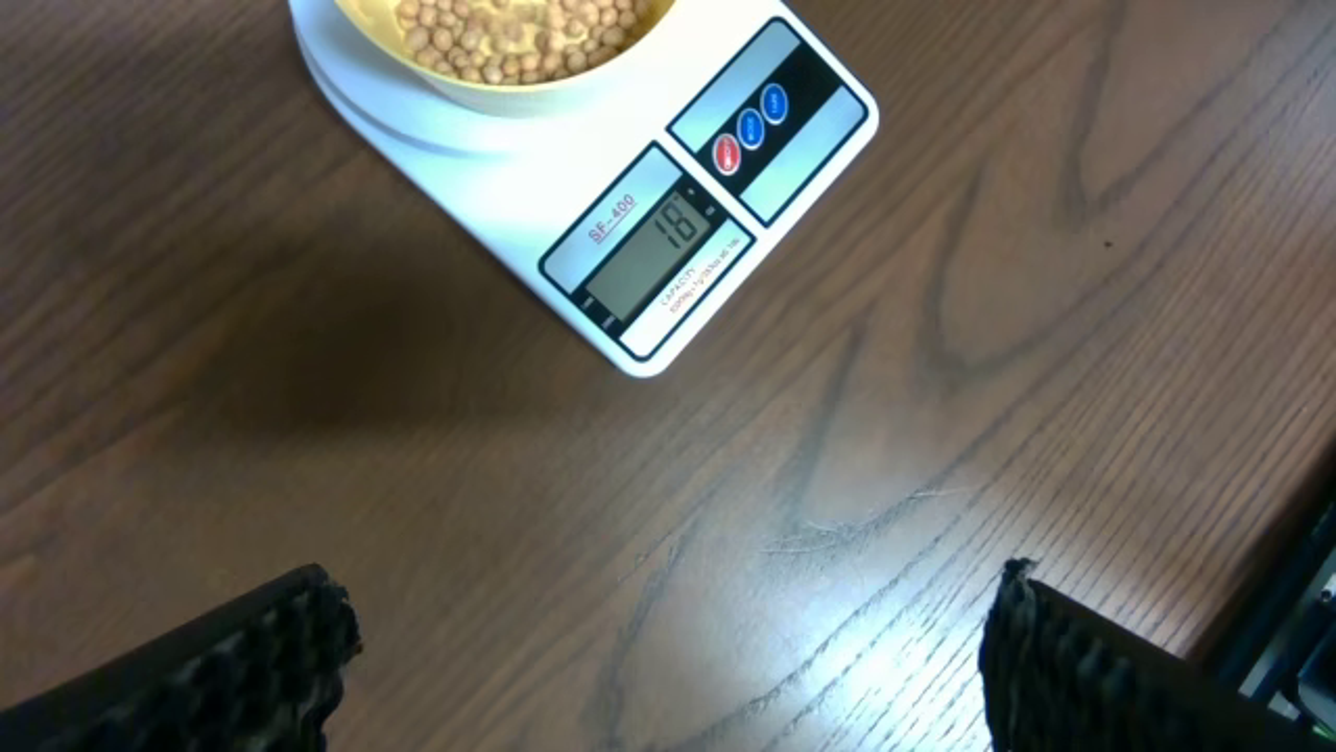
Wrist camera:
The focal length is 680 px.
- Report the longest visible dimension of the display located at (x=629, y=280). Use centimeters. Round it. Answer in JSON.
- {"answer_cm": 5}
